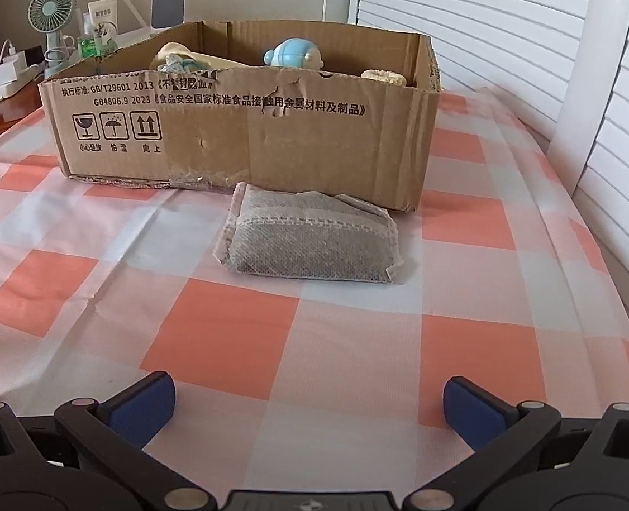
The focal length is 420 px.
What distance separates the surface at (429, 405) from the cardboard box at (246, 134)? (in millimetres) 162 millimetres
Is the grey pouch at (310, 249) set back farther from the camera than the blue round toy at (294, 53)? no
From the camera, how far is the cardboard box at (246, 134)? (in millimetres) 216 millimetres
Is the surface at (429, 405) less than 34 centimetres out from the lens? yes
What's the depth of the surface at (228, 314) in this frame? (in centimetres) 17.6 centimetres
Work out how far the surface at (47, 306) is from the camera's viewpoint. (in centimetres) 17.1 centimetres
